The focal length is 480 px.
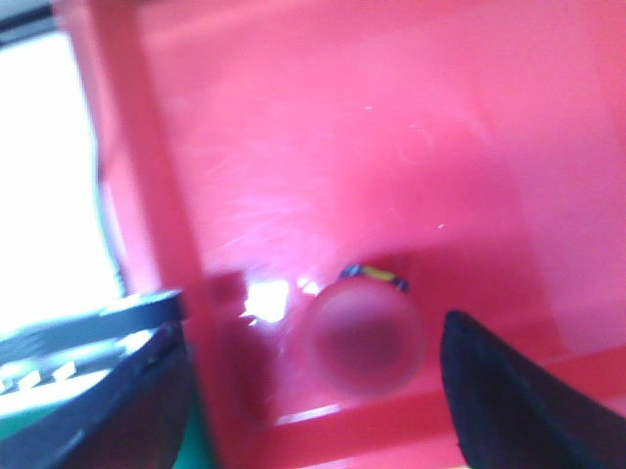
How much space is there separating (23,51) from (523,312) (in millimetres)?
278

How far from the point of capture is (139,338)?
164mm

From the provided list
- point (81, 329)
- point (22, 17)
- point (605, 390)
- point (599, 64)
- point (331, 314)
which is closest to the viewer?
point (331, 314)

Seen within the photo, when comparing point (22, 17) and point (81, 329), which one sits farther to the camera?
point (22, 17)

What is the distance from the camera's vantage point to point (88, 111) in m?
0.246

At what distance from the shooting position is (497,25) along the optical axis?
22.7 centimetres

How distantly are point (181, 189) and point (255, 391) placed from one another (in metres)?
0.102

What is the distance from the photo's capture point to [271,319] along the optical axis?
228 millimetres

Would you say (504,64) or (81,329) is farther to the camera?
(504,64)

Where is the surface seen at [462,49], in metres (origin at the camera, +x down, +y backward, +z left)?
(-0.082, -0.228, -0.072)

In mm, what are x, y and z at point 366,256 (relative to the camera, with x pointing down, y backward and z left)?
(16, -227, -27)

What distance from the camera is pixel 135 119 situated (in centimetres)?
21.6

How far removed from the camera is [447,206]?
0.741 feet

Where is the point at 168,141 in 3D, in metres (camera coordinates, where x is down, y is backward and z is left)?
(-0.040, -0.233, 0.068)

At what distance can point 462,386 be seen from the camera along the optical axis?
10.1 cm

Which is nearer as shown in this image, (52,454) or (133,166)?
(52,454)

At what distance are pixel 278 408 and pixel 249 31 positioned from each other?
0.596 feet

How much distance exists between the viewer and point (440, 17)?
230 millimetres

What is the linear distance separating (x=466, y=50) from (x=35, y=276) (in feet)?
0.779

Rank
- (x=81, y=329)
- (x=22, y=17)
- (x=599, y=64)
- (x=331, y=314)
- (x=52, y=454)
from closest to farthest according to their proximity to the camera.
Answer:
(x=52, y=454) → (x=331, y=314) → (x=81, y=329) → (x=599, y=64) → (x=22, y=17)

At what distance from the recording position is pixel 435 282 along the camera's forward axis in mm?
224

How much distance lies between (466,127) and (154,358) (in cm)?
18.3

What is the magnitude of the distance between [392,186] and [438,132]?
33 millimetres
